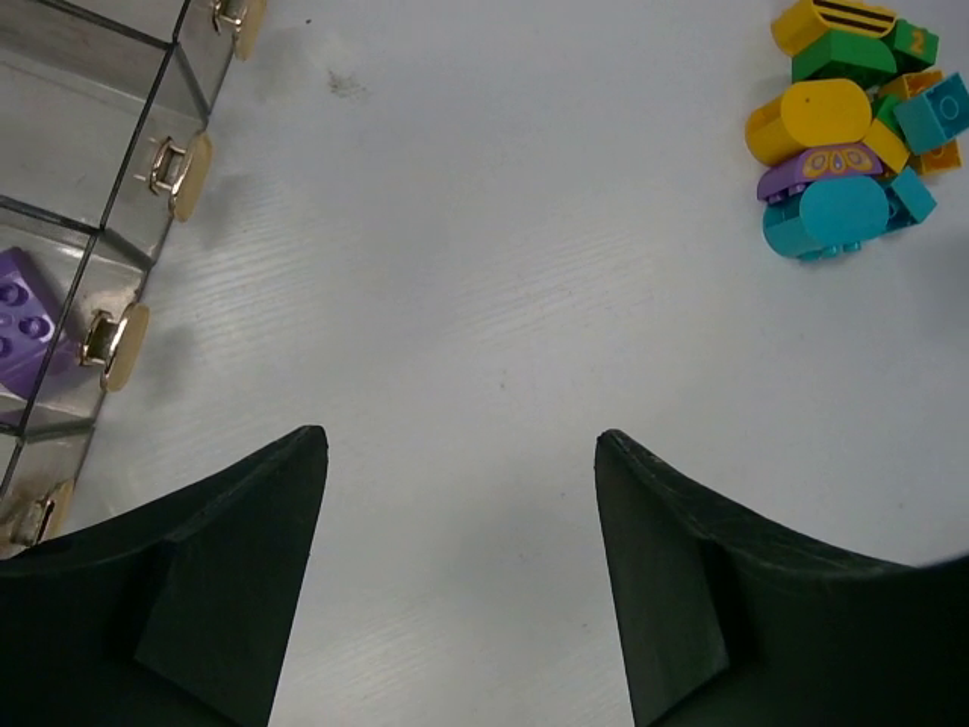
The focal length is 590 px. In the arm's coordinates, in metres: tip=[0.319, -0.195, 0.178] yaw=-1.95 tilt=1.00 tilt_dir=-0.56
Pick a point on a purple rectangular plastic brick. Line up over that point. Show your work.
Purple rectangular plastic brick: at (842, 159)
Where the gripper would land: (387, 433)
Offset right in the image: about 0.250 m
Offset up in the image: about 0.156 m
Image right, in the arm's axes = (cos(yaw), sin(yaw)) = (cos(-1.95), sin(-1.95)) = (-0.370, -0.929)
Image up, in the arm's axes = (-sin(yaw), cos(yaw)) = (0.929, -0.370)
Move = offset right * image right + offset up * image up = 0.250 * (-0.370, -0.929) + 0.156 * (0.929, -0.370) = (0.052, -0.290) m
Target = tip + move = (0.319, -0.195) + (0.052, -0.290) = (0.371, -0.485) m
Length of the move = sqrt(0.052^2 + (-0.290)^2) = 0.295 m
Lined up already (within 0.02 m)? 0.295 >= 0.02, so no
